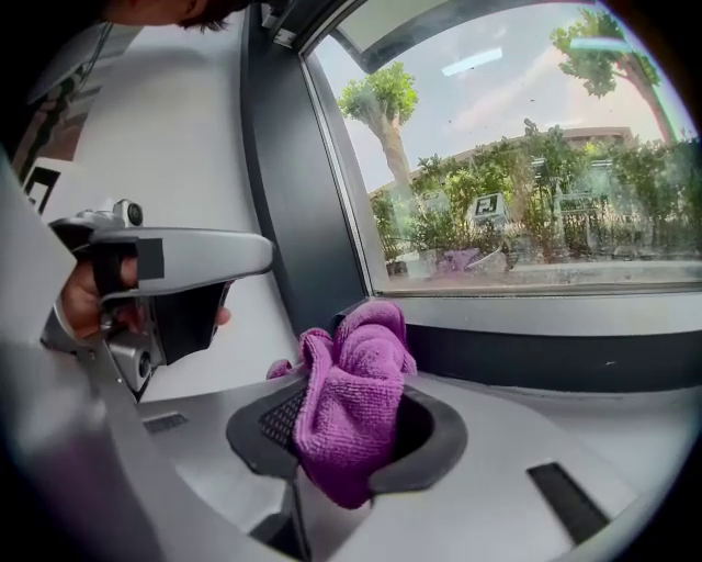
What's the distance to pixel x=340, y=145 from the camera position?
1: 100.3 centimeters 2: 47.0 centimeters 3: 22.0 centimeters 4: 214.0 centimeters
3
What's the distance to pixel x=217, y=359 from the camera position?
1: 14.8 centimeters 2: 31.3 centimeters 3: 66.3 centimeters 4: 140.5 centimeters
1
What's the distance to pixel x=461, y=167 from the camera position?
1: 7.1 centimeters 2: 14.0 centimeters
2
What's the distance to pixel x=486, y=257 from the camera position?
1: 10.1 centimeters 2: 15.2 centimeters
2
